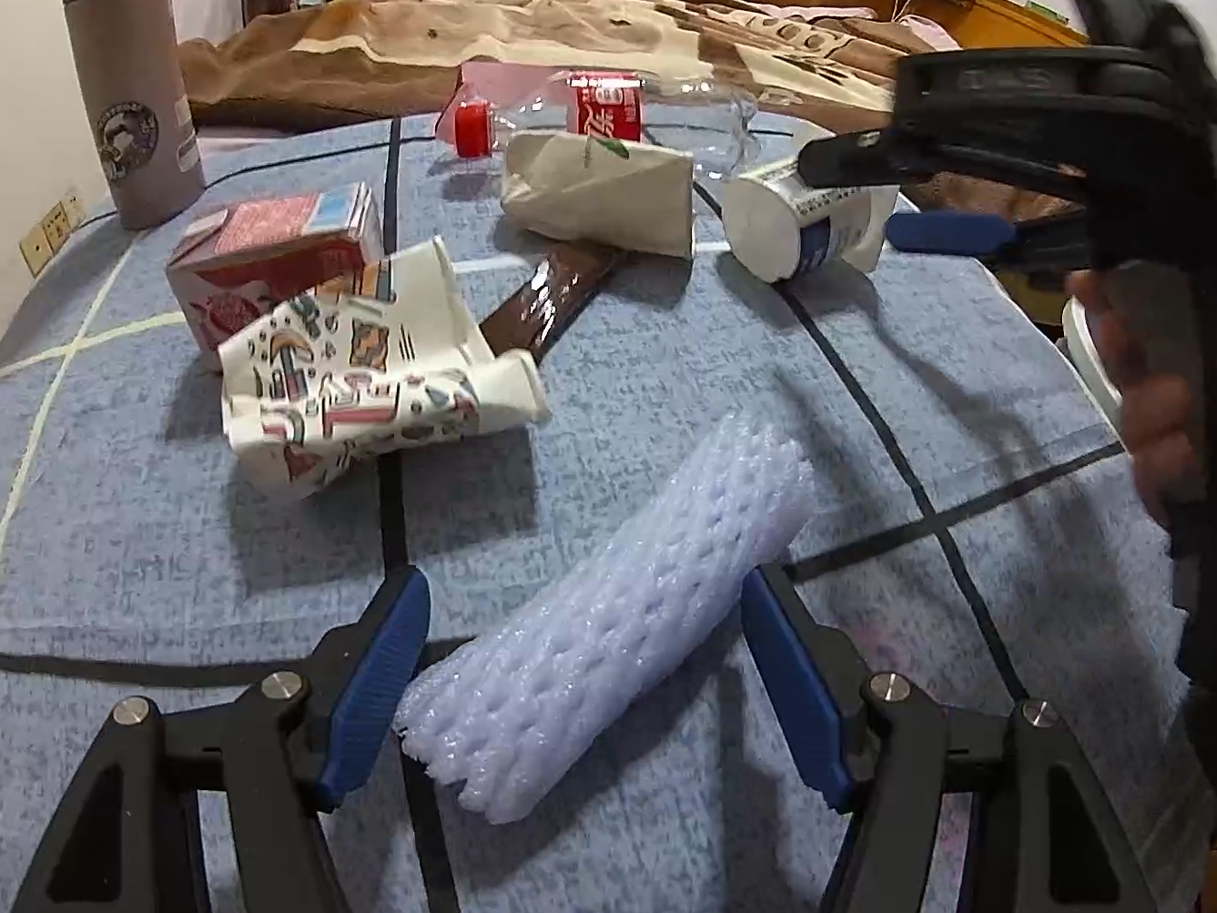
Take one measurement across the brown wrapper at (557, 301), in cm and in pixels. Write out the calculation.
Physical span ~ 2.3 cm
Endpoints: (530, 278), (577, 318)
Apparent span = sqrt((577 - 530)**2 + (318 - 278)**2) = 62 px
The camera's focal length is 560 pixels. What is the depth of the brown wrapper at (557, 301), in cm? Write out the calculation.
Depth = focal length * physical span / apparent span = 560 * 2.3 / 62 = 20.8 cm
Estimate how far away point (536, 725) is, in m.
0.09
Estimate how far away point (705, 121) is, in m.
0.27
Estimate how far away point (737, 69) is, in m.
0.69
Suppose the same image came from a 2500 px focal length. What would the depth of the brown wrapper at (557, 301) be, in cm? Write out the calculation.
Depth = focal length * physical span / apparent span = 2500 * 2.3 / 62 = 92.7 cm
